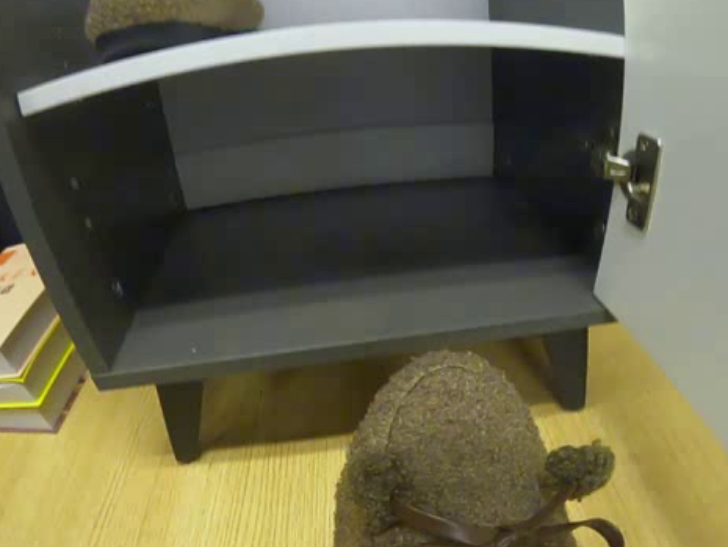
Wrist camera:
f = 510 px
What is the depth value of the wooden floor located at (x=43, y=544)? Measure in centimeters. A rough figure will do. 28 centimeters.
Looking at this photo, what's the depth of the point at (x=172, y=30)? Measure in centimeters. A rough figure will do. 24 centimeters.
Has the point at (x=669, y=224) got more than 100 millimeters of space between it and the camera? Yep.
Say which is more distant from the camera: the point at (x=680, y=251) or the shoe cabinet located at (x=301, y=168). The shoe cabinet located at (x=301, y=168).
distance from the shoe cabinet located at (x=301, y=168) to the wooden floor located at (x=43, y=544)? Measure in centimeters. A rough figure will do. 48 centimeters.
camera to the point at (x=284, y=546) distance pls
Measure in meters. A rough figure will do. 0.29 meters.
